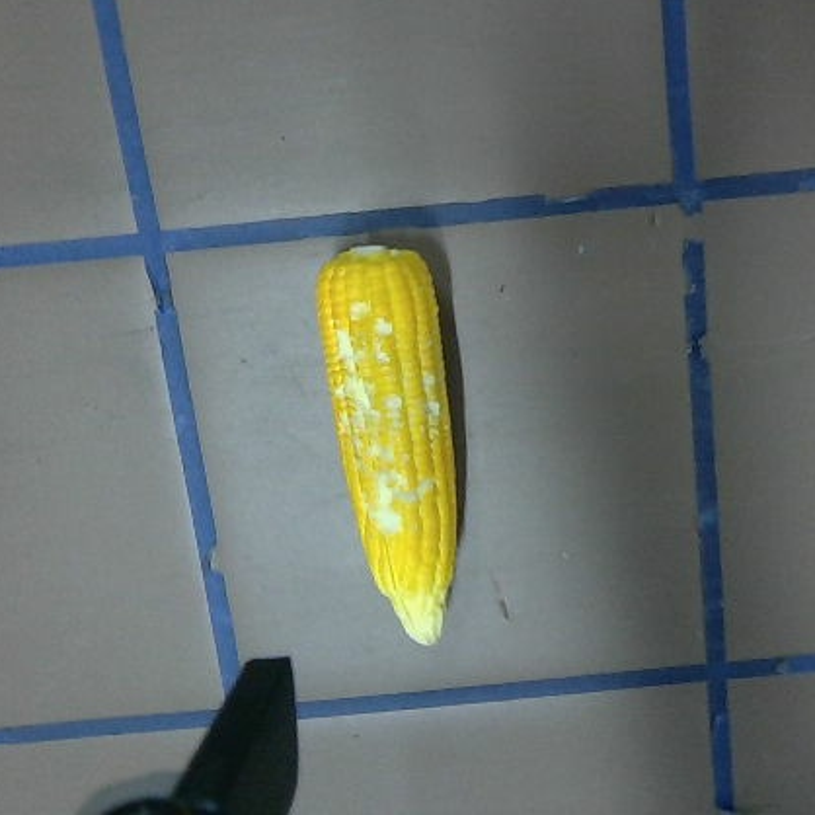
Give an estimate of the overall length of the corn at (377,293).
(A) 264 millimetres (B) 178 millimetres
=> B
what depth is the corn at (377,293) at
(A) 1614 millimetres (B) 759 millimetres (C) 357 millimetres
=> C
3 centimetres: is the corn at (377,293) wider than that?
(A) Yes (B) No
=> A
